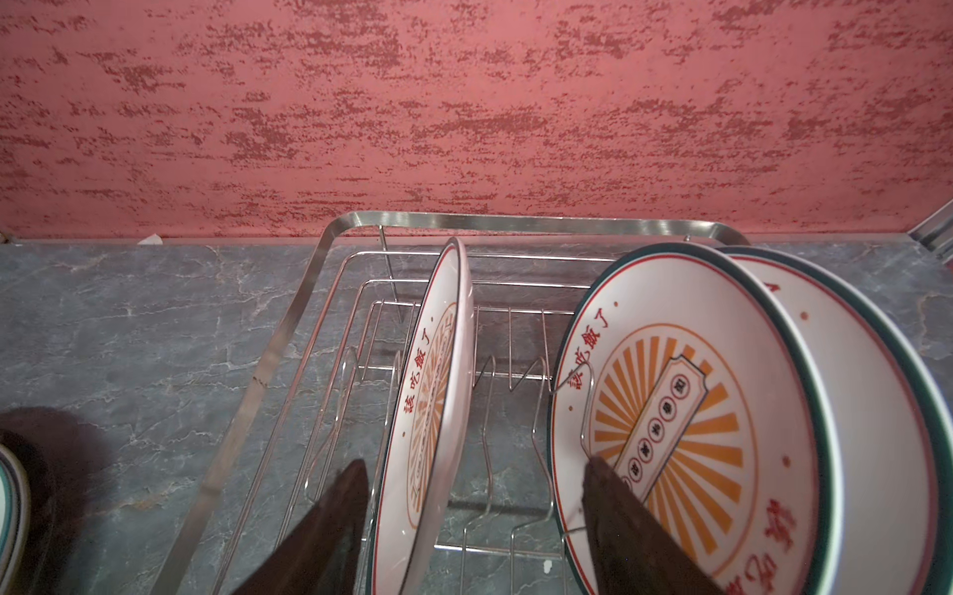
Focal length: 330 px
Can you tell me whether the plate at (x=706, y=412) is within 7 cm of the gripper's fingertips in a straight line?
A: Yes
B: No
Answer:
B
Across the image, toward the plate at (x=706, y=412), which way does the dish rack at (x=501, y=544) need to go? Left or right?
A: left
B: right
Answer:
B
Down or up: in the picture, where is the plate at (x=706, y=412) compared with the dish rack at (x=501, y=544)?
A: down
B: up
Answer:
B
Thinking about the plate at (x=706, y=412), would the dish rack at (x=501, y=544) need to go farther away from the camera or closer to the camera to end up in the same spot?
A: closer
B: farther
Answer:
A
